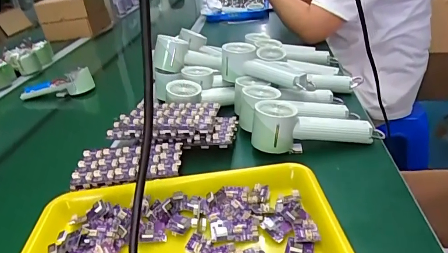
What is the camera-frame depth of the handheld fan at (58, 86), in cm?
85.5
